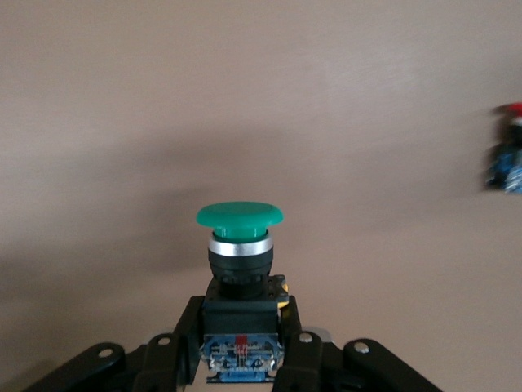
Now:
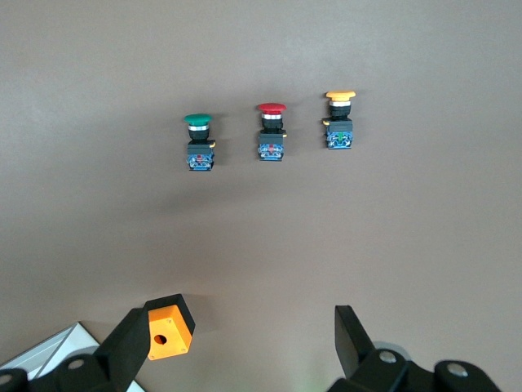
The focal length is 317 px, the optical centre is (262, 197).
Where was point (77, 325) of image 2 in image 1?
out of view
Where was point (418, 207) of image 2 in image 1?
out of view
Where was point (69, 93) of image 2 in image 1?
[200, 91]
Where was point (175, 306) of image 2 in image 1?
out of view
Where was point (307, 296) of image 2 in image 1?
out of view
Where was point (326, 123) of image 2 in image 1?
out of view
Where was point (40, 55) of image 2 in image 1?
[162, 31]
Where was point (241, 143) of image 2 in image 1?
[462, 164]
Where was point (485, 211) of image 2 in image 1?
out of view
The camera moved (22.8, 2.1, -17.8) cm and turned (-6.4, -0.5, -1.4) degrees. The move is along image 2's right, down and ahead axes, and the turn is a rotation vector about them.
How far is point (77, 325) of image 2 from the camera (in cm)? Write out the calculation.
In image 1: out of view, so can't triangulate
Depth by eye ≈ 58.5 cm
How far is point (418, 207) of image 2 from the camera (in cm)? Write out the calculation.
In image 1: out of view, so can't triangulate
Depth by eye ≈ 50.2 cm
